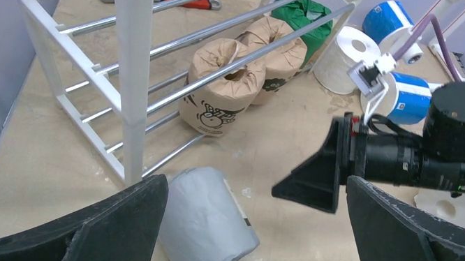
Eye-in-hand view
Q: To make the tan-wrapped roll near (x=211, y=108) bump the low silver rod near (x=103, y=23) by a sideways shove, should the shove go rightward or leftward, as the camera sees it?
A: Leftward
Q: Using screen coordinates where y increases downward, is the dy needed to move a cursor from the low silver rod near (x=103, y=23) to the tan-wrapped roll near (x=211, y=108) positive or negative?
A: Positive
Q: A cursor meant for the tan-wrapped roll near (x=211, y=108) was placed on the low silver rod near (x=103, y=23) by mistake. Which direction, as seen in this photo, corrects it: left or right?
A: Right
